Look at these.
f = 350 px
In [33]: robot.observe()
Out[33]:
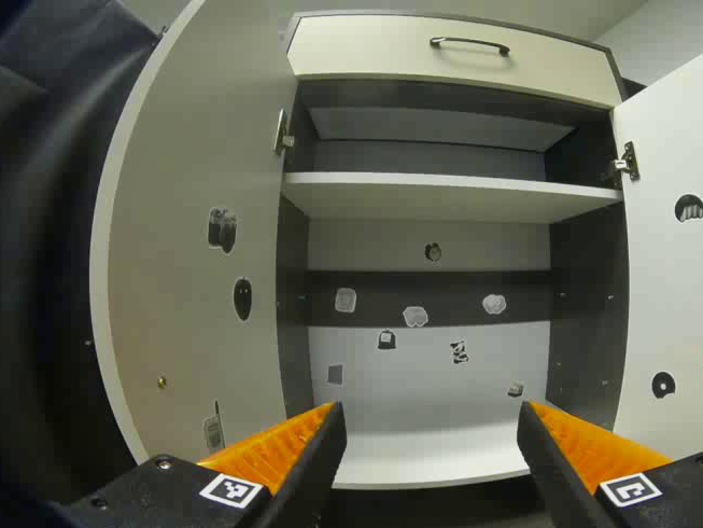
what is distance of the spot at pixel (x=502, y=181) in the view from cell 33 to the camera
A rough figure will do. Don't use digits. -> forty centimetres
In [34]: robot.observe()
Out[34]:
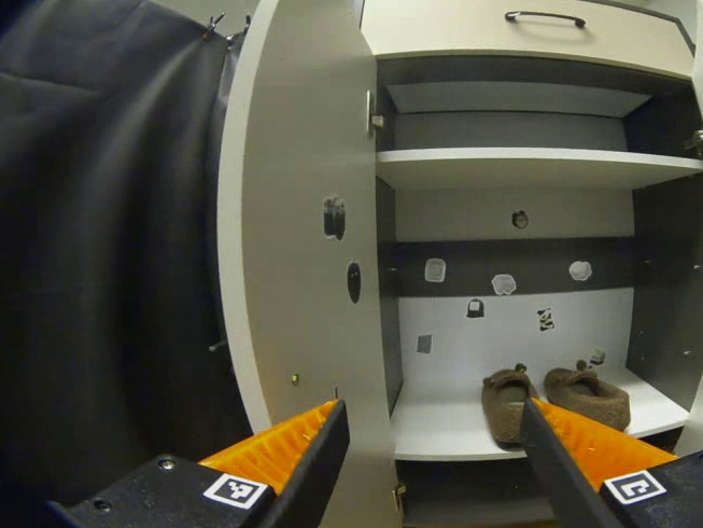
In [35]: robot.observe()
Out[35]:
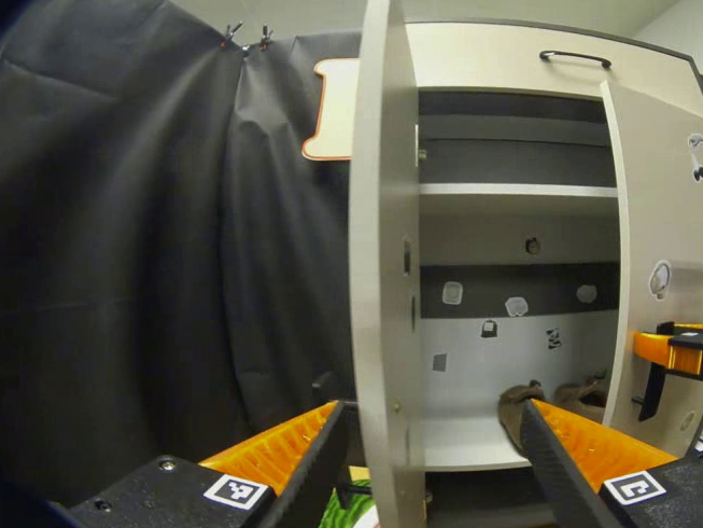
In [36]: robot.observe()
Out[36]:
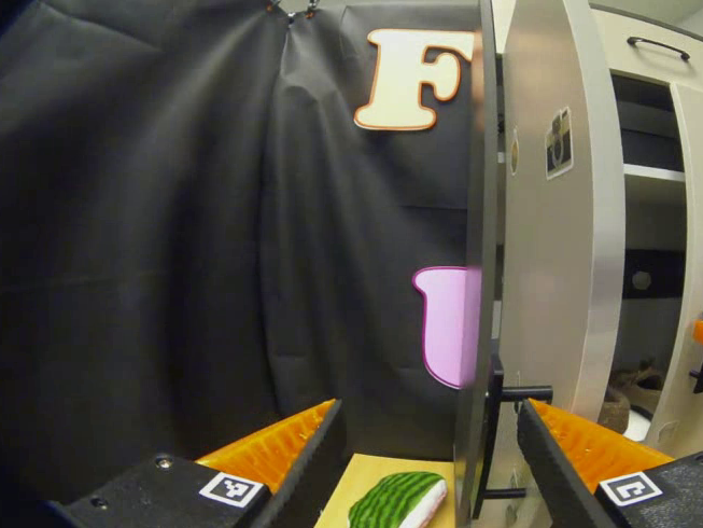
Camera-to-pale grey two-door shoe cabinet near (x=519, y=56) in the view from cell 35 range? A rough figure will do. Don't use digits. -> thirty-eight centimetres
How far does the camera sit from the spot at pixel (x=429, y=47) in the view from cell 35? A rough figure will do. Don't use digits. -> forty-two centimetres
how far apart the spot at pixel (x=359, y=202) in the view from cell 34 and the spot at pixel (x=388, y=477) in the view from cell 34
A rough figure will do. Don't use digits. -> thirty-nine centimetres
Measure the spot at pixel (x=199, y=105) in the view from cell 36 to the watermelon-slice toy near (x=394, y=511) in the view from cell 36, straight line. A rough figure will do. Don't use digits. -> eighty-seven centimetres
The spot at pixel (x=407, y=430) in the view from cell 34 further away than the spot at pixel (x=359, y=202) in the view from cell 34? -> yes
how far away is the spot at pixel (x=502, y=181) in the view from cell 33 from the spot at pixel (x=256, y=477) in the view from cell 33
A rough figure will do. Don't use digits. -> forty-three centimetres
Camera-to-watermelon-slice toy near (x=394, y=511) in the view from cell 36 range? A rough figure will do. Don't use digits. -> forty-five centimetres
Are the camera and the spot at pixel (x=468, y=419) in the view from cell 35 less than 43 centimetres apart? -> no
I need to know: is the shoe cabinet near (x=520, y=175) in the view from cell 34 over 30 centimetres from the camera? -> yes
